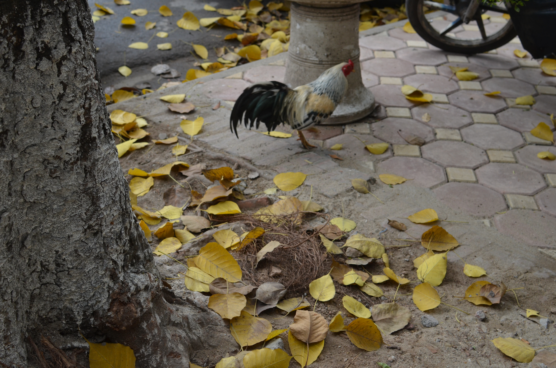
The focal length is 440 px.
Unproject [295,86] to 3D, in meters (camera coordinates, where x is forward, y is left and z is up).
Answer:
(3.13, -0.13, 0.70)

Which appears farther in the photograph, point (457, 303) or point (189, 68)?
point (189, 68)

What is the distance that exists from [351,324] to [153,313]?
621 millimetres

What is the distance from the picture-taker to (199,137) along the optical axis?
9.27 ft

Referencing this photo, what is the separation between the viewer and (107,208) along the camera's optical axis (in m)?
1.02

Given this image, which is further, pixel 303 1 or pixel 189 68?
pixel 189 68

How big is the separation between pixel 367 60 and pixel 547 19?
1390 millimetres

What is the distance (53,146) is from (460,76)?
3501mm

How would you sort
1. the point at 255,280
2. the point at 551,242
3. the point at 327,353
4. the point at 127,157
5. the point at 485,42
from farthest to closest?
the point at 485,42 → the point at 127,157 → the point at 551,242 → the point at 255,280 → the point at 327,353

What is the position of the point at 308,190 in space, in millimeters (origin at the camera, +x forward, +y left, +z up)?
(2281, -160, -35)

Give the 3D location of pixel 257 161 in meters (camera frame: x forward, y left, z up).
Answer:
(2.58, 0.12, 0.13)

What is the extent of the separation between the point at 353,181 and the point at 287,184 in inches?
13.9

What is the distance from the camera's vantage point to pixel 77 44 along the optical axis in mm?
879

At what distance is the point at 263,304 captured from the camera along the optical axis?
151 centimetres

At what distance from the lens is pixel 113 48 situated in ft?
13.7

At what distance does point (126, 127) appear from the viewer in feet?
9.11

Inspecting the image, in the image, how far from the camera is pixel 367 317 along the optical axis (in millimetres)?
1553

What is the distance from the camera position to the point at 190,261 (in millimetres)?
1657

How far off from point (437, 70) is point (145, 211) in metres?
2.88

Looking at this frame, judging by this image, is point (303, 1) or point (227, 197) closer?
point (227, 197)

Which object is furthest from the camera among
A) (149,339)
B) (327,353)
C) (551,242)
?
(551,242)

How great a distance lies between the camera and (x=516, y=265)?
6.15ft

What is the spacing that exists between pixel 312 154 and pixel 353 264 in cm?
100
